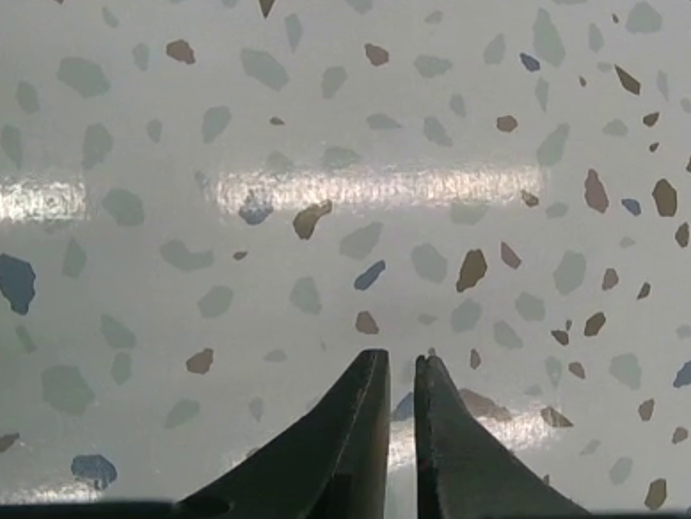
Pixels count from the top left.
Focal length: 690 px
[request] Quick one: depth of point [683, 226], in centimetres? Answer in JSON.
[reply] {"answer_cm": 32.7}
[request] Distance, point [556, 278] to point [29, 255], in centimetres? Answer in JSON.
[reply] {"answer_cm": 21.4}
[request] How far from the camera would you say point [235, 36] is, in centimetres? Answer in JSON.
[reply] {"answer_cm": 28.0}
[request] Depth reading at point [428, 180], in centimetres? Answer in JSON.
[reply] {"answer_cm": 29.7}
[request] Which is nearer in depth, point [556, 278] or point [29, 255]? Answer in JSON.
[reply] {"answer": "point [29, 255]"}
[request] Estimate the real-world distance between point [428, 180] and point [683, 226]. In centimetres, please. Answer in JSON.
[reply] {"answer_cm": 13.7}
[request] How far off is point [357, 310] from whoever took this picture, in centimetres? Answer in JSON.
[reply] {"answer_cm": 28.9}
